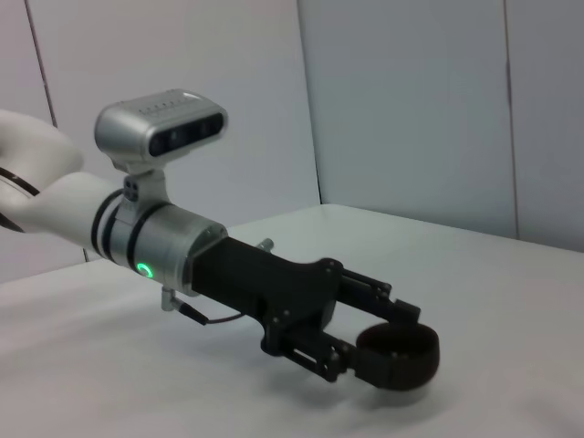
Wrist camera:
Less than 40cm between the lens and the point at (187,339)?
no

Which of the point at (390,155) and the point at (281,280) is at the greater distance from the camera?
the point at (390,155)

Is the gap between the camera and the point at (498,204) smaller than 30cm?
no

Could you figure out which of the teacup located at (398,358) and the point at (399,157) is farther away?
the point at (399,157)

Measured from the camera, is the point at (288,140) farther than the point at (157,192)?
yes

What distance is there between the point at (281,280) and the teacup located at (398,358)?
8.7cm

